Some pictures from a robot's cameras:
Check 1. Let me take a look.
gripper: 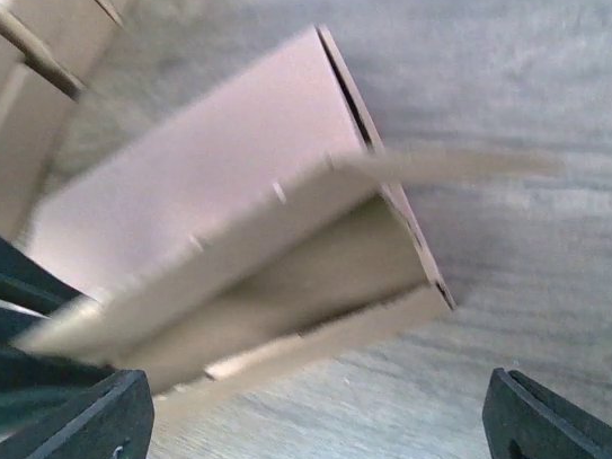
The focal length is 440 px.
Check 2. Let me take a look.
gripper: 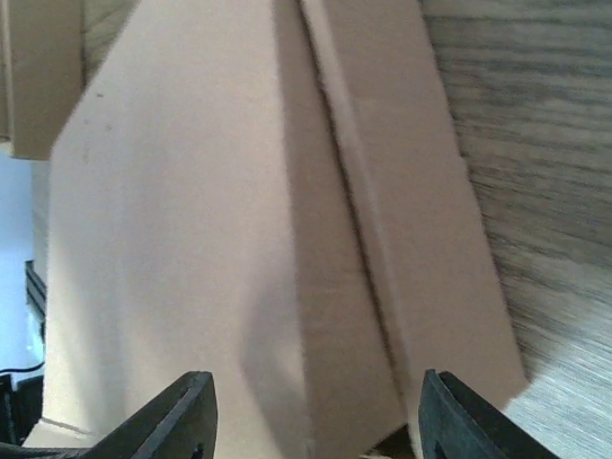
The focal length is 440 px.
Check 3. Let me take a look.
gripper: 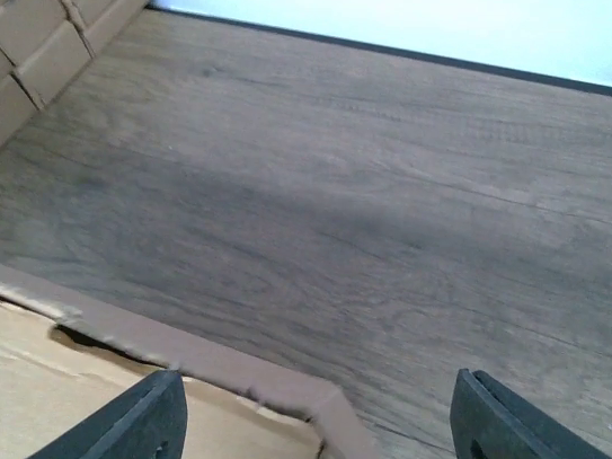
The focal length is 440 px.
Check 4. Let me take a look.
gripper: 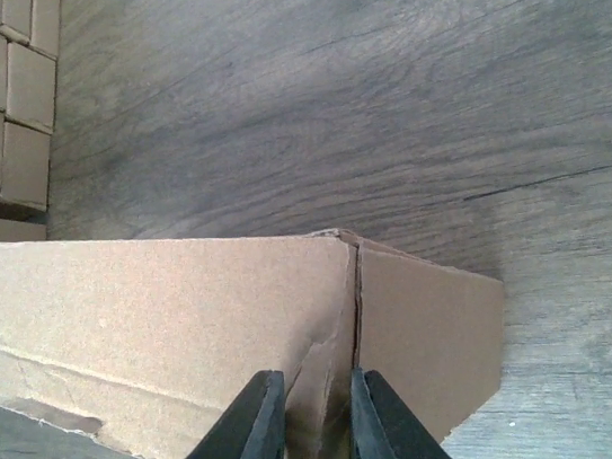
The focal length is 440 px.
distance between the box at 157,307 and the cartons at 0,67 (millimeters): 536
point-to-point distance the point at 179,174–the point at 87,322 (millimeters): 284
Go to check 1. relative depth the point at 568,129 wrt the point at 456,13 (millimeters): -71
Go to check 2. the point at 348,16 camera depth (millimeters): 132
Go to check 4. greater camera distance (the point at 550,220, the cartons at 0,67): cartons at 0,67
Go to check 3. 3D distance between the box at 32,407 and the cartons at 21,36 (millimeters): 464
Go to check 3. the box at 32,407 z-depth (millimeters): 169
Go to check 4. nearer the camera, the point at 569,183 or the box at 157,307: box at 157,307
